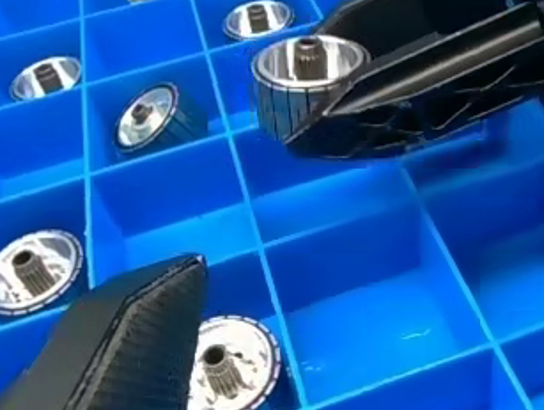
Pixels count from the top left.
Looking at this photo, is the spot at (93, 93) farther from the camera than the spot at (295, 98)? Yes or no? Yes.
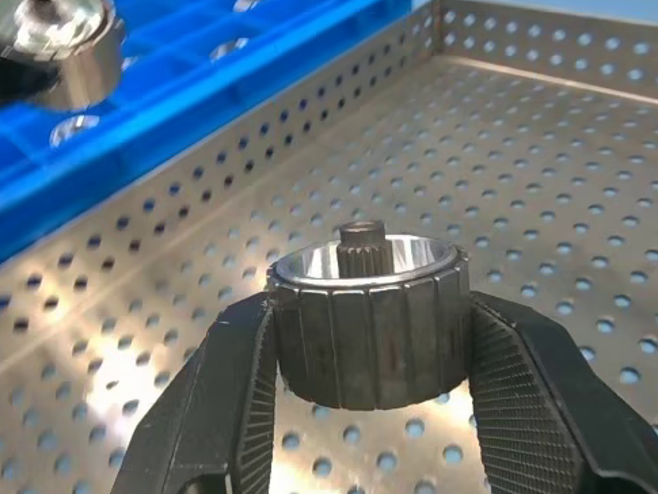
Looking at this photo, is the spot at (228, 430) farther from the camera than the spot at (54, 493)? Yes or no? No.
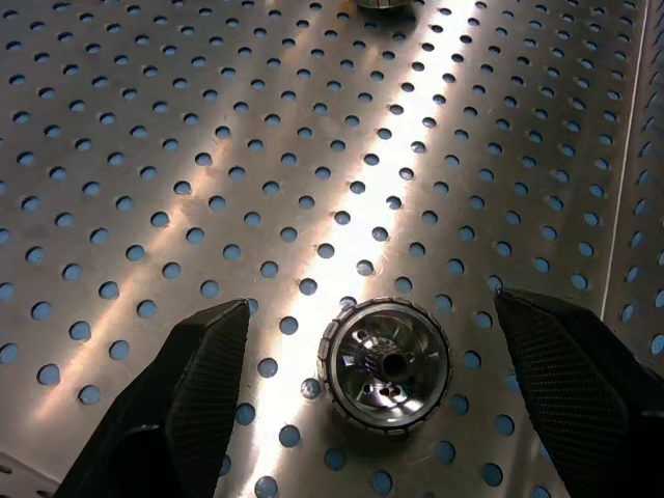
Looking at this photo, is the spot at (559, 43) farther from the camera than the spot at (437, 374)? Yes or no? Yes.
